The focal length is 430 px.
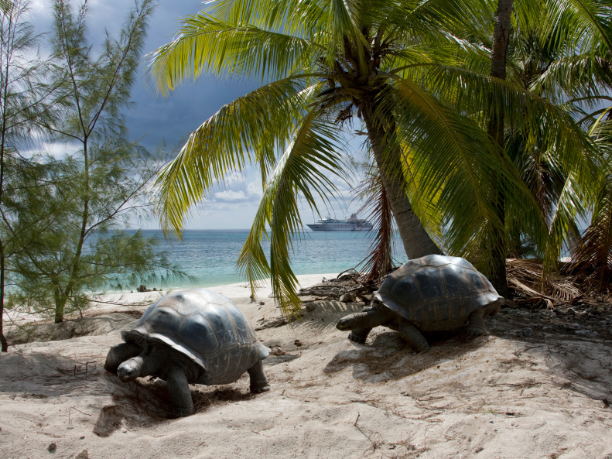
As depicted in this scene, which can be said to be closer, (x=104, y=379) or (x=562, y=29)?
(x=104, y=379)

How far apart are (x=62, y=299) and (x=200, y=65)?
14.6ft

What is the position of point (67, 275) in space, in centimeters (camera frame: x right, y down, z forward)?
(-383, 75, 718)

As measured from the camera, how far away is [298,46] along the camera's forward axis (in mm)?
7131

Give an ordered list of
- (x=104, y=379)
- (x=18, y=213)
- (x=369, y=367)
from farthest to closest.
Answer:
1. (x=18, y=213)
2. (x=369, y=367)
3. (x=104, y=379)

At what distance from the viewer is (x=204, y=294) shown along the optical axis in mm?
4120

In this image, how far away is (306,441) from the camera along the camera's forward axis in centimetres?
266

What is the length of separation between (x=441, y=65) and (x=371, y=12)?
1234mm

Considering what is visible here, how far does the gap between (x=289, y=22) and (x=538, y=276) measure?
21.9 feet

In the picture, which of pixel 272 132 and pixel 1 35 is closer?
pixel 1 35

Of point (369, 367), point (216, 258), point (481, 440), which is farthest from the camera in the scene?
point (216, 258)

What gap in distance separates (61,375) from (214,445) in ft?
6.61

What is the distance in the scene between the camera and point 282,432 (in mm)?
2766

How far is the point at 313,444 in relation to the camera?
263cm

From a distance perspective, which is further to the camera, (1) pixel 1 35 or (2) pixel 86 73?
(2) pixel 86 73

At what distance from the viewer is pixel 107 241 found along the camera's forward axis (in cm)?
806

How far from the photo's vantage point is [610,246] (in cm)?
661

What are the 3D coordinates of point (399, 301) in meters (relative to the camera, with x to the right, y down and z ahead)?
(1.13, 0.87, 5.18)

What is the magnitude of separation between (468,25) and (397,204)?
9.77 feet

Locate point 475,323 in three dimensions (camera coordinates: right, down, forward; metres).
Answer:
(2.05, 1.14, 5.15)

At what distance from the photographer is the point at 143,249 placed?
8.19m

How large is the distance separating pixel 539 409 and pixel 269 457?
1802mm

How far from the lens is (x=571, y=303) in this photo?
24.0 feet
